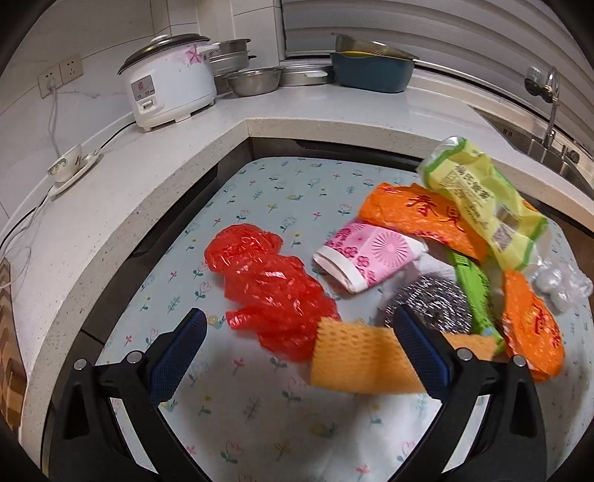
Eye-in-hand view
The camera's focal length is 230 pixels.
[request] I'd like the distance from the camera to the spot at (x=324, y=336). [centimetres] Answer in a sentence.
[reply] It's roughly 13.0 cm from the lens.
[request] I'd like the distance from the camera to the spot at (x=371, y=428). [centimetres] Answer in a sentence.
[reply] It's roughly 12.1 cm from the lens.
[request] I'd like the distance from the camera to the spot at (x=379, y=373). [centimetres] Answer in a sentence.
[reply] It's roughly 12.0 cm from the lens.
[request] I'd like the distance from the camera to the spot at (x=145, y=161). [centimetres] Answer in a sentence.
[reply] It's roughly 30.9 cm from the lens.
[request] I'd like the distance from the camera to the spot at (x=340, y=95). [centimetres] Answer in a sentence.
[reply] It's roughly 47.1 cm from the lens.
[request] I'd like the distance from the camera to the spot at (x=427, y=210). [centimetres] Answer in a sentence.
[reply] It's roughly 19.6 cm from the lens.
